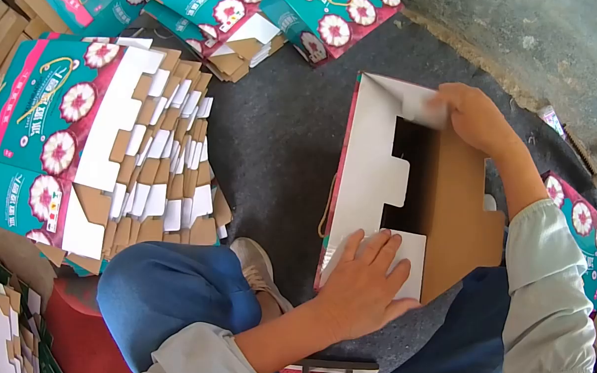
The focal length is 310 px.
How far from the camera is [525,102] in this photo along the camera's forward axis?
76.1 cm

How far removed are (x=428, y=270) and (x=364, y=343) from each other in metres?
0.38

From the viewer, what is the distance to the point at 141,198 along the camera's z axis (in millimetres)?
572

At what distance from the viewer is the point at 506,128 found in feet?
0.88

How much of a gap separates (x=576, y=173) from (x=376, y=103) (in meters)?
0.78

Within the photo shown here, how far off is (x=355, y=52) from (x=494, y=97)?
464 mm

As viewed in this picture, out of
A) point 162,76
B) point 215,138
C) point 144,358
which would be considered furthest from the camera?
point 215,138

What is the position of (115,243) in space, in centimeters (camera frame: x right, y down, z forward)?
(-36.7, 10.3, 52.2)

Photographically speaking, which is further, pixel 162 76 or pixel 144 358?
pixel 162 76

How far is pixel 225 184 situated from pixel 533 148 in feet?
3.00

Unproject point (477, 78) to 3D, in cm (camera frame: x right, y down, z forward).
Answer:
(55.7, -36.0, 80.7)

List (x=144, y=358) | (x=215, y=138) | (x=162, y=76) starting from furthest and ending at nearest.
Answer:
1. (x=215, y=138)
2. (x=162, y=76)
3. (x=144, y=358)

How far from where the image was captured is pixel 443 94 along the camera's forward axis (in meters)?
0.35

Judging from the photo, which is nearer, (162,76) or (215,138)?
(162,76)

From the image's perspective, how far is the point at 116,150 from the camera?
526 millimetres

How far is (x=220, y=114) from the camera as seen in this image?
0.82 meters

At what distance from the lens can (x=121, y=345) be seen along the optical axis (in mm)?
262

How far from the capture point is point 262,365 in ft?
0.86

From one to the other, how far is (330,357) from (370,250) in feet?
1.37

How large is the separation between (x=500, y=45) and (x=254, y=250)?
0.94m

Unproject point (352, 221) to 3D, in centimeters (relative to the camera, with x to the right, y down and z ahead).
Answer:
(6.9, 4.4, 38.6)

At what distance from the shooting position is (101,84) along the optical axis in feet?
1.73
